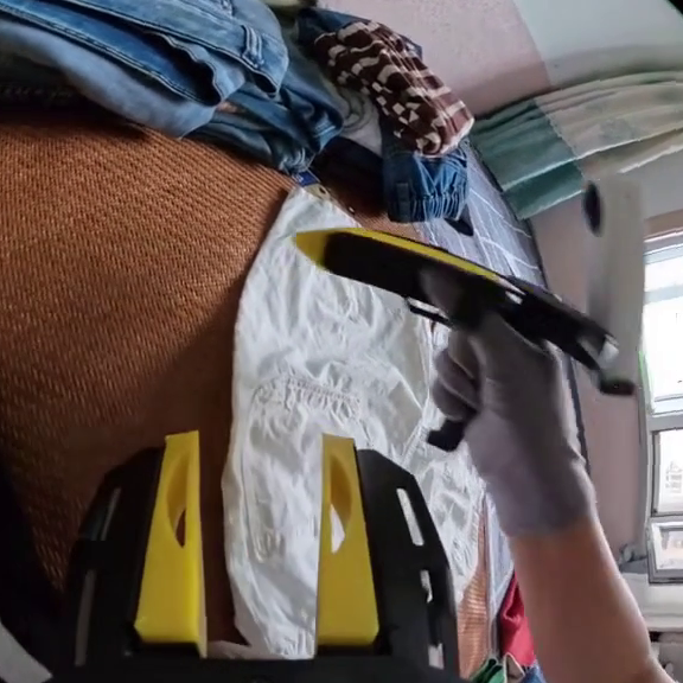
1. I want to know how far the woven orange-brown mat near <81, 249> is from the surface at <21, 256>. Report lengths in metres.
Roughly 0.067 m
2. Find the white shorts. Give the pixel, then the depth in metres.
<306, 391>, 0.483 m
